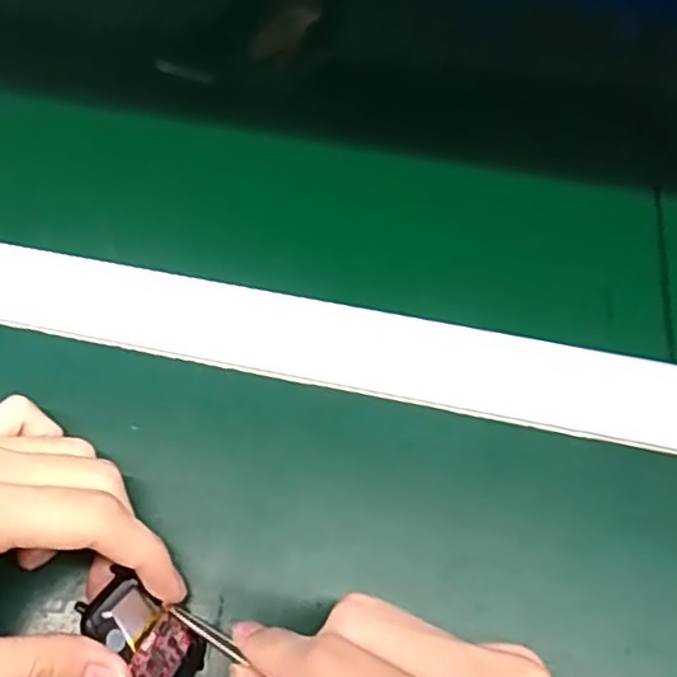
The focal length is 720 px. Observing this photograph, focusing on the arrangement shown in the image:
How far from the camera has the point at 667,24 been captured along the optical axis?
88.8 cm

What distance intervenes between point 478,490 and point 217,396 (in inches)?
4.52

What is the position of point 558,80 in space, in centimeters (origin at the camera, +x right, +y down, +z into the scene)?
(26.8, -32.7, 95.9)

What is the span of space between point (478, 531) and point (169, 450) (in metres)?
0.130

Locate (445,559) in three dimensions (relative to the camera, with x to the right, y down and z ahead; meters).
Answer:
(0.039, 0.087, 0.294)

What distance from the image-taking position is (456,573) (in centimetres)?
29.3

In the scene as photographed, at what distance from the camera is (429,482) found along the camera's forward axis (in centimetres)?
30.6

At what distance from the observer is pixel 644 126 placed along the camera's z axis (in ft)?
3.139

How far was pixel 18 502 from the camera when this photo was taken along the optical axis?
219 millimetres

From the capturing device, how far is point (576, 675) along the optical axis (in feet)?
0.936

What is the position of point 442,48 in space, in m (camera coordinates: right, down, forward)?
(0.129, -0.382, 0.975)

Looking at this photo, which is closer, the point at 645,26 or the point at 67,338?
the point at 67,338

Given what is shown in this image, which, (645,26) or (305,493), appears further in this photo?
(645,26)

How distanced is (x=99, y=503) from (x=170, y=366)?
9.1 cm

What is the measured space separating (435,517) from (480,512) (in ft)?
0.062

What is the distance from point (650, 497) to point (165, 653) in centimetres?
20.2

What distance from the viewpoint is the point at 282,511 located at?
291mm

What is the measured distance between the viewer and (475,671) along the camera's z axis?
0.703 feet

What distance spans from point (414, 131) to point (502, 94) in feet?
0.405

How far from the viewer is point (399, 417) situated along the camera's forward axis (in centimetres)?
31.6

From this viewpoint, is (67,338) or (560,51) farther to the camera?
(560,51)
